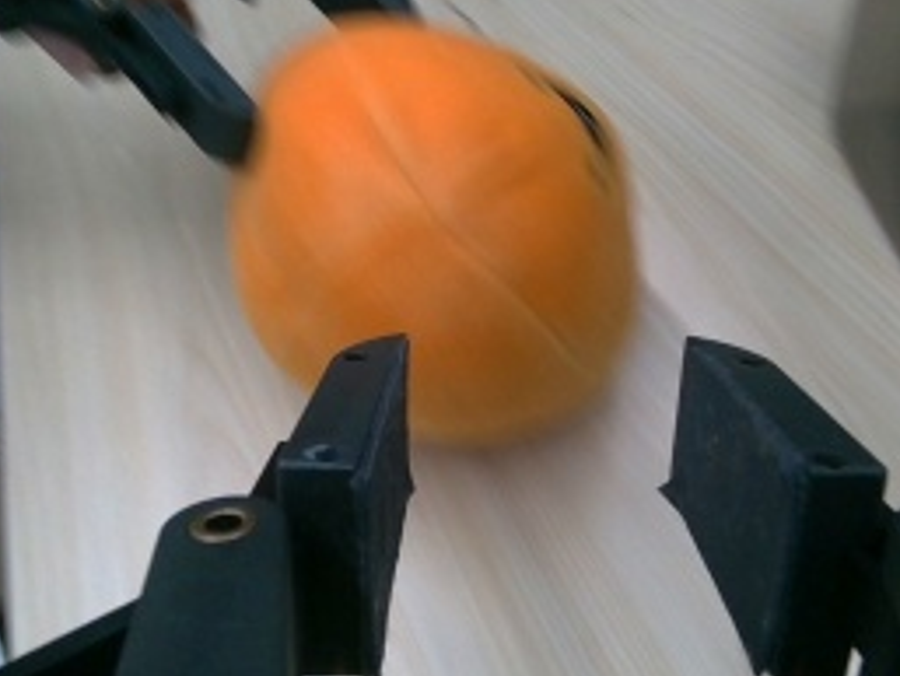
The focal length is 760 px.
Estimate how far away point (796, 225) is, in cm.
30.7
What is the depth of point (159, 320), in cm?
29.9
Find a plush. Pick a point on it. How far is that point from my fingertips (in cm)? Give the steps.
Where the fingertips would meet: at (529, 384), depth ~ 11.2 cm
Plush: at (428, 208), depth ~ 15.6 cm
Forward = object depth - fingertip depth = 15.6 - 11.2 = 4.4 cm
Right of the fingertips ~ -1.7 cm
Down from the fingertips ~ -3.3 cm
Distance = sqrt(forward**2 + right**2 + down**2) = sqrt(4.4**2 + (-1.7)**2 + (-3.3)**2) = 5.8 cm
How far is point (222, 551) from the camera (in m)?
0.061
